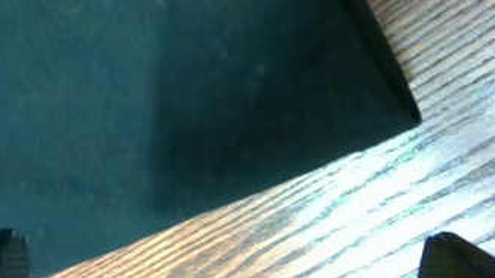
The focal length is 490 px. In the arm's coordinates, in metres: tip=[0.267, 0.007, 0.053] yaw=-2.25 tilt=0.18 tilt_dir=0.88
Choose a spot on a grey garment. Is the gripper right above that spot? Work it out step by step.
Grey garment: pixel (64, 46)
Spot straight below the gripper: (260, 108)
Offset right in the picture ≈ -0.063 m
Offset up in the picture ≈ 0.015 m
Picture right, in the arm's axes = (cos(yaw), sin(yaw)) = (cos(-2.25), sin(-2.25)) = (-0.628, -0.778)
Picture up, in the arm's axes = (-sin(yaw), cos(yaw)) = (0.778, -0.628)
Move = offset right × picture right + offset up × picture up = -0.063 × (-0.628, -0.778) + 0.015 × (0.778, -0.628) = (0.051, 0.040) m
Target = tip + move = (0.267, 0.007) + (0.051, 0.040) = (0.318, 0.047) m
Distance to move = √(0.051² + 0.040²) = 0.065 m
Lined up (within 0.02 m)? 0.065 ≥ 0.02, so no
